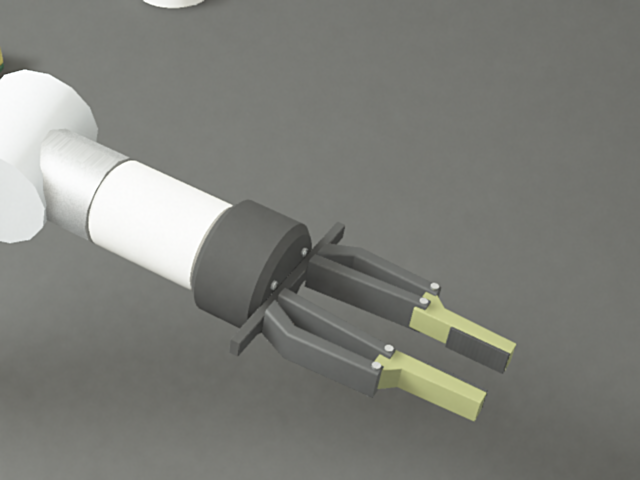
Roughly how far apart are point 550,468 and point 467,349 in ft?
0.724

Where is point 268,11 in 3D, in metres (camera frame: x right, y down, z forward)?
(-0.053, -0.234, 1.243)

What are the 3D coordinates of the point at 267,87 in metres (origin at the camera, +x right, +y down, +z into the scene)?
(-0.050, -0.144, 1.149)

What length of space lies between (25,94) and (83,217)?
8.8cm

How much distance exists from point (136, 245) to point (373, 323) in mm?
299

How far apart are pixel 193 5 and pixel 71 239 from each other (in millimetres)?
358

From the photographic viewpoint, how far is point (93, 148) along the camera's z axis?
0.701 m

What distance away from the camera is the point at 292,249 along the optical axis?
2.172 ft

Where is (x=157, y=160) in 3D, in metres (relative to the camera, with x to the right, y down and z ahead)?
(-0.143, -0.070, 1.068)

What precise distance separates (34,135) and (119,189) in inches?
2.48

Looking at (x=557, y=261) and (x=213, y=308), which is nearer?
(x=213, y=308)

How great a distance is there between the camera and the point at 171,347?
0.911 meters

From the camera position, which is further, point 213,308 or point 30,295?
point 30,295

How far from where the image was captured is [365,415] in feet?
2.848

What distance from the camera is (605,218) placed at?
40.40 inches

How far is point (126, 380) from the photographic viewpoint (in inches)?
34.90

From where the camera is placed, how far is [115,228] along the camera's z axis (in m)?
0.680

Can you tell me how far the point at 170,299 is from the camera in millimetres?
946

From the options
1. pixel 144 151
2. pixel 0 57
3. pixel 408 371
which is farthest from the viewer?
pixel 0 57

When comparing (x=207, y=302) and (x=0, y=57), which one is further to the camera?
(x=0, y=57)

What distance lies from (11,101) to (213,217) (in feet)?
0.479

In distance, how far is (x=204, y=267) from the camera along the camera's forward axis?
65.5 cm

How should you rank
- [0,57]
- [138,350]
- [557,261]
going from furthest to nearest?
[0,57] → [557,261] → [138,350]
